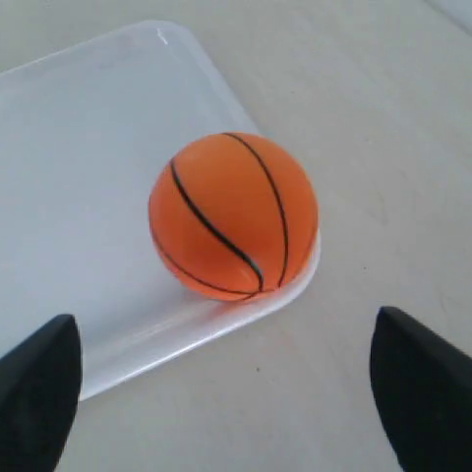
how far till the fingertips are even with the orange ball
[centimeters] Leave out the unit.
3.7

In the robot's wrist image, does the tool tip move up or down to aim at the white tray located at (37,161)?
up

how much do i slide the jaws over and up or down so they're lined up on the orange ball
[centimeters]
right 0.3 and up 2.4

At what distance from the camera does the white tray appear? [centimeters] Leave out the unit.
24.2

